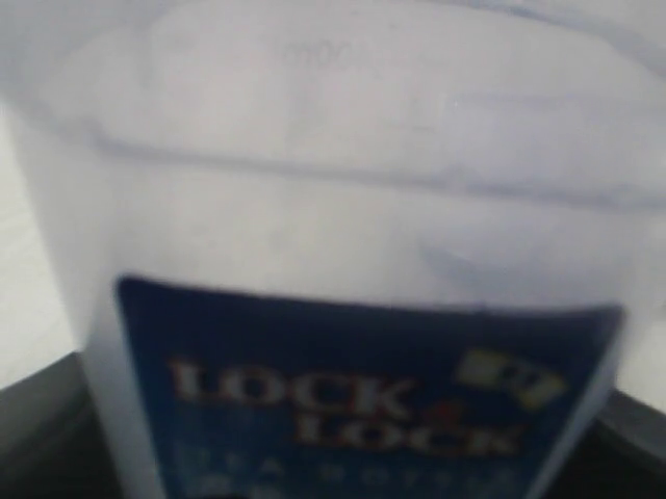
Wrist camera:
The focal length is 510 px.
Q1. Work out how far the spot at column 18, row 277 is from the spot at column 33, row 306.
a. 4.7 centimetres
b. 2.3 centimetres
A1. b

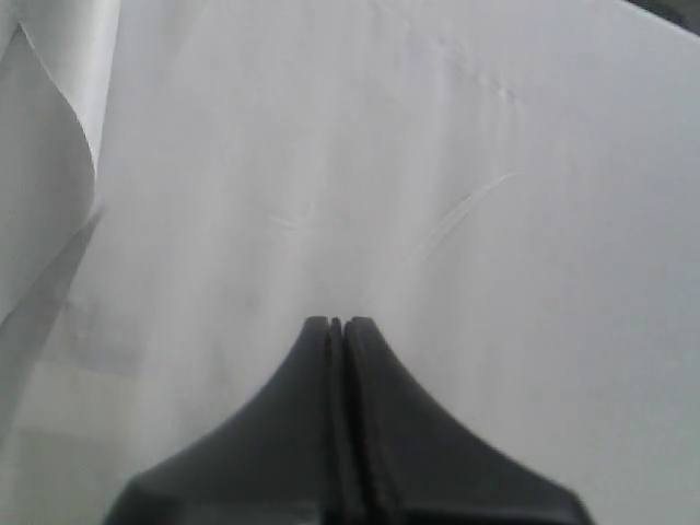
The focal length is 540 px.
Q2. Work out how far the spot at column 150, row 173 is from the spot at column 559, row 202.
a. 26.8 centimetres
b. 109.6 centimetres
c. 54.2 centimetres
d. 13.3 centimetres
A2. c

